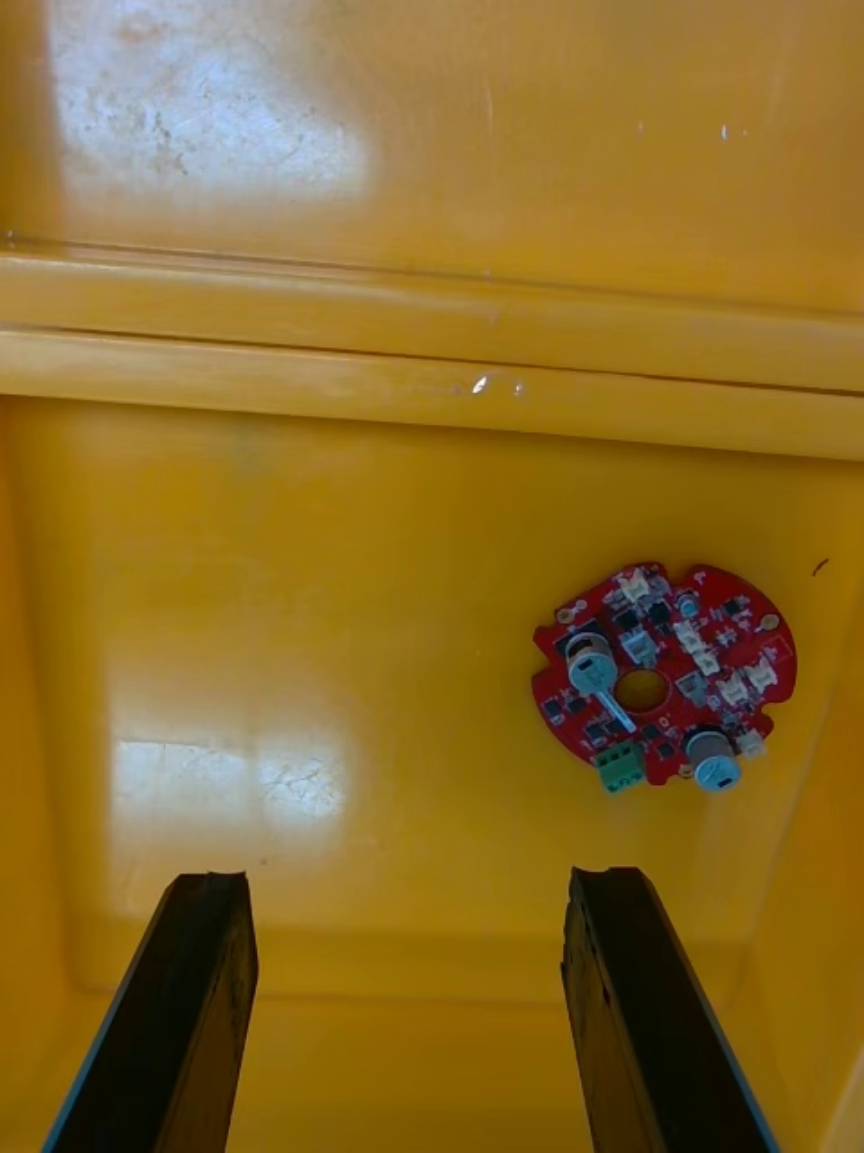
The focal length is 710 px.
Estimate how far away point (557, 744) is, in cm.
27.4
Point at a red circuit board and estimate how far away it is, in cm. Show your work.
Pixel: (755, 654)
Edges: (541, 711), (788, 626)
Size in pixels = √((788 − 541)² + (711 − 626)²) = 261 px
True size ≈ 9.1 cm
Distance = focal length × true size / size in pixels = 710 × 9.1 / 261 = 24.8 cm
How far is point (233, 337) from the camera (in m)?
0.166
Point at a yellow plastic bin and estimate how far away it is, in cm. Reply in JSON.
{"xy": [305, 402], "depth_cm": 17.2}
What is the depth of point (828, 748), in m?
0.270
